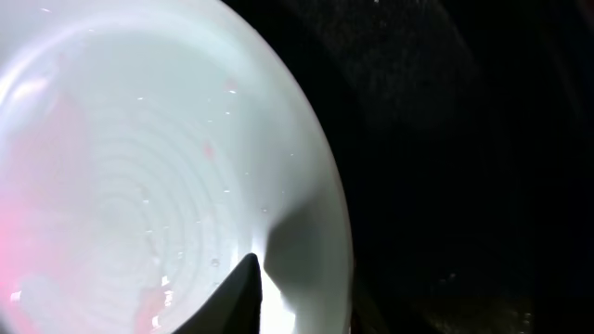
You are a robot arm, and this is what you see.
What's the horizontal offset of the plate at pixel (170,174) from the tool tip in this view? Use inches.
1.8 inches to the left.
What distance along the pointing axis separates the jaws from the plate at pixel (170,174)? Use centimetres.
2.7 centimetres.
